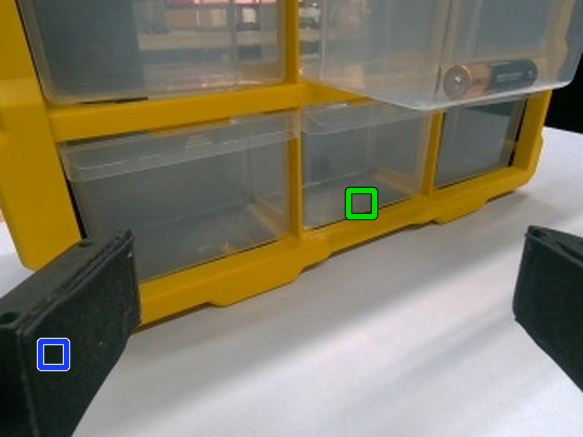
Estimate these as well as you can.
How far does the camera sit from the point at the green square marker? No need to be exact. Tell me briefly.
Roughly 11 inches from the viewpoint.
